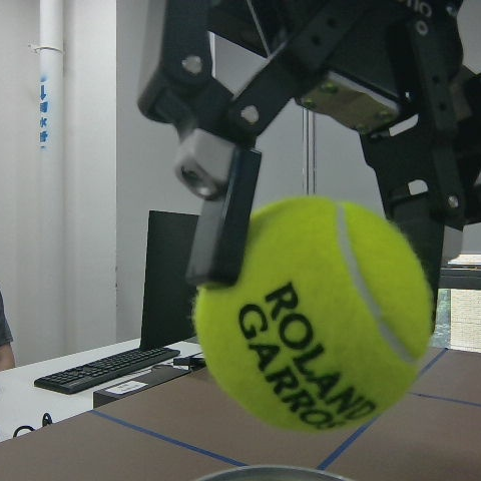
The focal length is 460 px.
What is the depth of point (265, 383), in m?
0.143
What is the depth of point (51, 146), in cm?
245.6
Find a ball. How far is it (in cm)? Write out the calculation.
Position in the image: (317, 340)
Edges: (250, 412), (388, 221)
Apparent span = √((388 - 250)² + (412 - 221)²) = 236 px
Actual span ≈ 7.6 cm
Depth = focal length × actual span / apparent span = 460 × 7.6 / 236 = 14.8 cm
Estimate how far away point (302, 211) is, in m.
0.145
